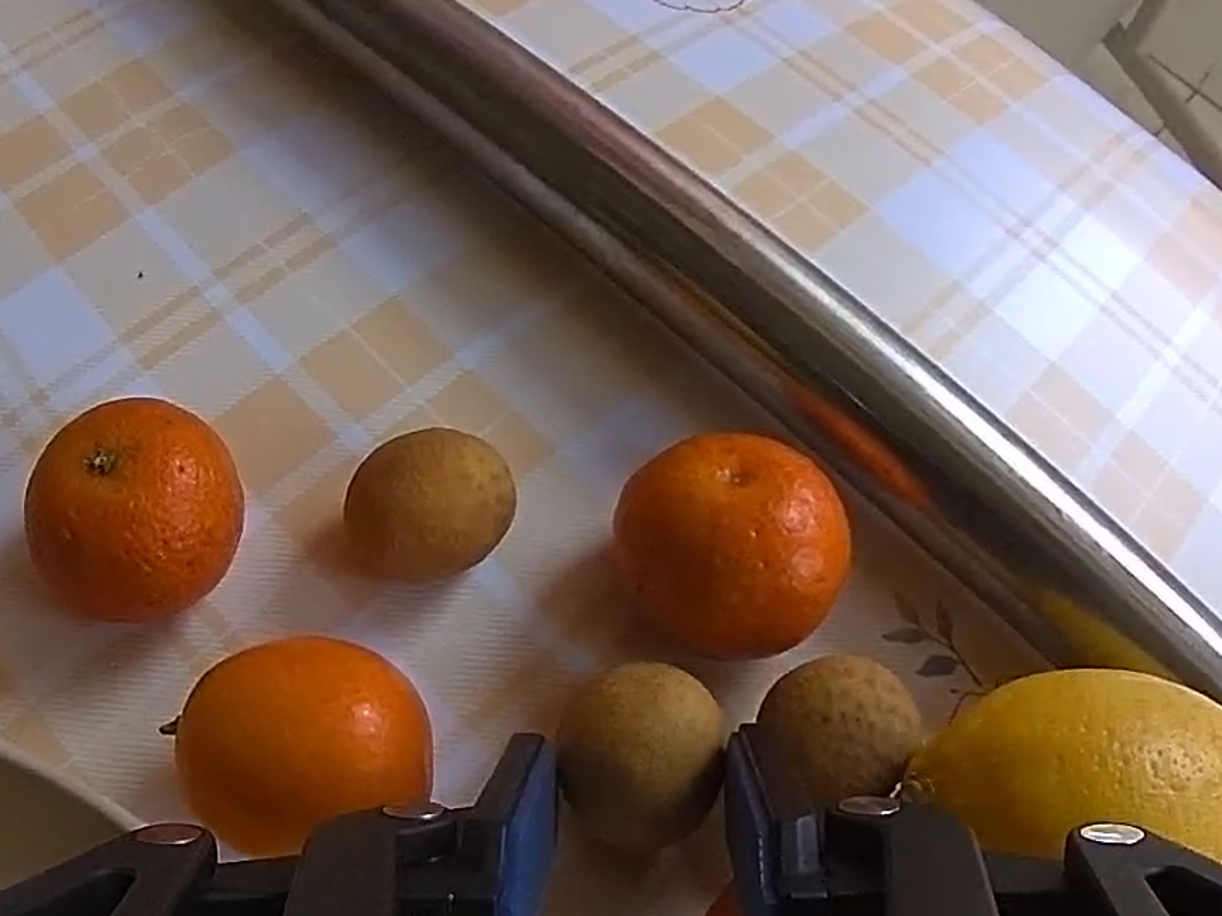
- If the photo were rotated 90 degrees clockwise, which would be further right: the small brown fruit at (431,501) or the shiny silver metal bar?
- the shiny silver metal bar
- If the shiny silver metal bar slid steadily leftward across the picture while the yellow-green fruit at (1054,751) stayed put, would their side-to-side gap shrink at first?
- no
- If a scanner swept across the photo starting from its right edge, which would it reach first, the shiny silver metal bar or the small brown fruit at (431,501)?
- the shiny silver metal bar
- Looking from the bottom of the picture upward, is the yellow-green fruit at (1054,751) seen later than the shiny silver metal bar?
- no
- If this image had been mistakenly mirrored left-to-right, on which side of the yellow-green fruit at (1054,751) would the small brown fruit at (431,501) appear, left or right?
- right
